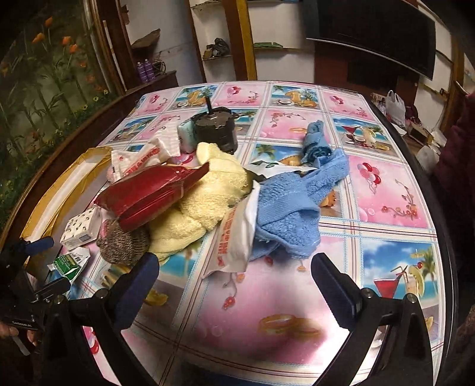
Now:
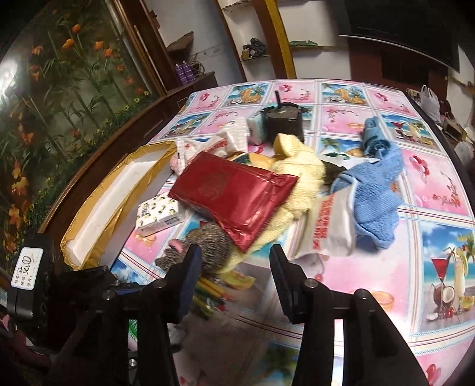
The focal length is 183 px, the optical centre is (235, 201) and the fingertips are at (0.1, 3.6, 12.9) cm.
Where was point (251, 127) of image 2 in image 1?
[180, 135]
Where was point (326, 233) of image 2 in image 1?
[227, 248]
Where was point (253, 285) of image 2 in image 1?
[166, 302]
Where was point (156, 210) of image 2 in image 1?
[75, 226]
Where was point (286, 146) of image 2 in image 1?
[203, 155]
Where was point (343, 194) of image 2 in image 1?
[243, 204]
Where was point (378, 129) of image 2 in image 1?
[319, 135]
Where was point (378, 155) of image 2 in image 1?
[316, 164]
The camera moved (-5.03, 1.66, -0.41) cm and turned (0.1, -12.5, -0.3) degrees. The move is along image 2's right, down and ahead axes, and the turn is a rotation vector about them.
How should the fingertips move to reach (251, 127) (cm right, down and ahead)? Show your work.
Same point in image 1: (180, 135)
Lens distortion: too large to triangulate
Estimated depth ≈ 27.4 cm
Right of the camera ≈ 2.5 cm
Down from the camera ≈ -11.7 cm
From the fingertips = (right, down, depth) - fingertips = (2.5, -11.7, 27.4) - (0.1, 3.6, 12.9) = (2.4, -15.3, 14.5) cm
Would closing now pinch that exact spot? no
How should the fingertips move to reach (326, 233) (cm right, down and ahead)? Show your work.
Same point in image 1: (227, 248)
Lens distortion: too large to triangulate
Estimated depth ≈ 12.5 cm
Right of the camera ≈ 6.9 cm
Down from the camera ≈ 2.4 cm
From the fingertips = (right, down, depth) - fingertips = (6.9, 2.4, 12.5) - (0.1, 3.6, 12.9) = (6.8, -1.2, -0.4) cm
Would closing now pinch that exact spot? no
